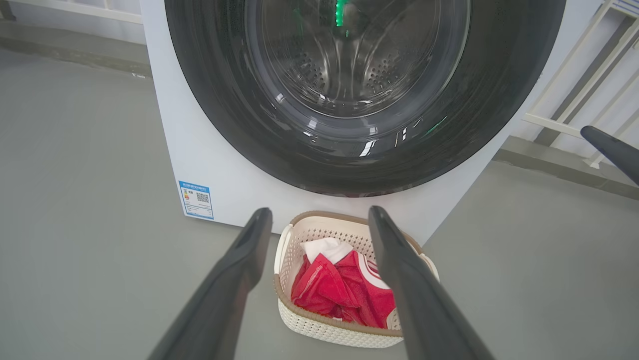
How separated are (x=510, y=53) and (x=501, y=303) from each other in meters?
0.659

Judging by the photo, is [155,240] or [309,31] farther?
[155,240]

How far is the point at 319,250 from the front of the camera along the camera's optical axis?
520 mm

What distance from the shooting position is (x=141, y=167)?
0.633 meters

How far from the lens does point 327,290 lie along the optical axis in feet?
1.553

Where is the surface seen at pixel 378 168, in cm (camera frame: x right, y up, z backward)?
(10.3, 3.9, -42.9)

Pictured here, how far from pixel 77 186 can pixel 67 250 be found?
178 mm

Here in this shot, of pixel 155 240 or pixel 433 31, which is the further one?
pixel 155 240

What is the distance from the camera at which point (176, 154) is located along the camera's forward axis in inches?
18.94

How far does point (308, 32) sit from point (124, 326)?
565mm

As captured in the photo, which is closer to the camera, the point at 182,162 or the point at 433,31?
the point at 433,31

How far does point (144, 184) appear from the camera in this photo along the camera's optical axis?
59.9 centimetres

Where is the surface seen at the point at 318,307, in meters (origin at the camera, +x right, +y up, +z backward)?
(-0.004, -0.231, -0.478)

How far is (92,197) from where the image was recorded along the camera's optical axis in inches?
21.03

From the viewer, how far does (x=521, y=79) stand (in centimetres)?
31.4

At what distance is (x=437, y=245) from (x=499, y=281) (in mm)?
209

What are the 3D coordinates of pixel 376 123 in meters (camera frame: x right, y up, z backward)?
(0.094, 0.113, -0.407)

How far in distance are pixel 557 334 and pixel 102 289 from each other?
1.104 meters

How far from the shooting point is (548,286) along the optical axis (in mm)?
765

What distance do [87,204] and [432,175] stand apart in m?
0.725

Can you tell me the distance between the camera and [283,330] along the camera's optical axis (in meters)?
0.461
